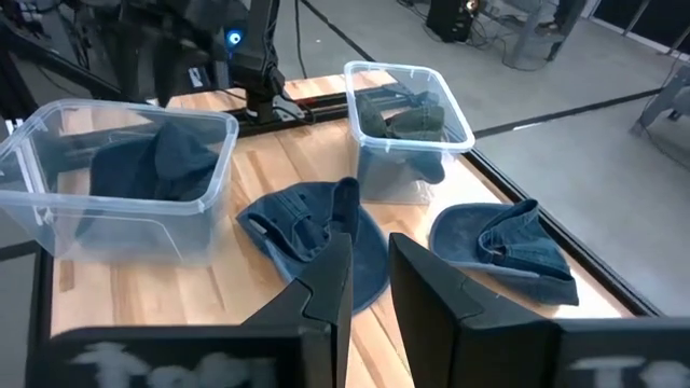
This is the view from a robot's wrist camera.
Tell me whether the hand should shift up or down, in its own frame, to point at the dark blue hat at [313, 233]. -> Move the gripper down.
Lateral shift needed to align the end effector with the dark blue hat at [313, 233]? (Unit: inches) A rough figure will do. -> From here, 2 in left.
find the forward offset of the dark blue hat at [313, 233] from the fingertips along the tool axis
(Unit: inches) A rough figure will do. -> 15 in from the fingertips.
